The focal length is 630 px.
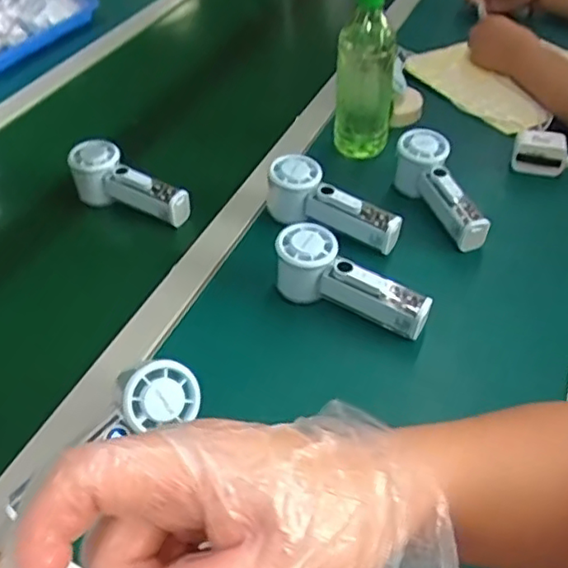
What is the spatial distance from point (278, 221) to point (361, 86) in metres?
0.196

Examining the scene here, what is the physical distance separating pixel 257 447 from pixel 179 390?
0.268 metres

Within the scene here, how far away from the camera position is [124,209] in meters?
0.729

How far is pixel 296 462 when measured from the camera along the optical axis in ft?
0.688

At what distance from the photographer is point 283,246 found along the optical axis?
0.571 meters

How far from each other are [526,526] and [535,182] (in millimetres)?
540

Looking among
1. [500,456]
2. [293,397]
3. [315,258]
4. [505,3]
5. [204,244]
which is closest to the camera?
[500,456]

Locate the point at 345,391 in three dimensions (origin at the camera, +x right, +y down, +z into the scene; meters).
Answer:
(0.071, 0.126, 0.731)

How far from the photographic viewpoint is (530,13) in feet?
3.696

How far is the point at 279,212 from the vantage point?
68.4 cm

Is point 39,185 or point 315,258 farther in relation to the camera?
point 39,185

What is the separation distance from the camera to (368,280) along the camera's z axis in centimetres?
56.2

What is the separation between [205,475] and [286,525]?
0.029 metres

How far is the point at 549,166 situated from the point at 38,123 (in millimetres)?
824

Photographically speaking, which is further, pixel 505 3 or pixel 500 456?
pixel 505 3

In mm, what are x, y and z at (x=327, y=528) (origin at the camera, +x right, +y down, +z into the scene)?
(14, 79, 203)

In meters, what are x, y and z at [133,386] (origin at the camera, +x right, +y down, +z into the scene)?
(-0.109, 0.074, 0.457)

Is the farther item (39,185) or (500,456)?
(39,185)

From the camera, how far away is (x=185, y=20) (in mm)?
1925

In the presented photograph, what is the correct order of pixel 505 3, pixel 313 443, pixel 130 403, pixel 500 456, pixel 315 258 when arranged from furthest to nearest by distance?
pixel 505 3, pixel 315 258, pixel 130 403, pixel 500 456, pixel 313 443

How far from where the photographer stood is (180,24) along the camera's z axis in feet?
6.455

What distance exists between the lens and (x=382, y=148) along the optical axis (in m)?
0.778
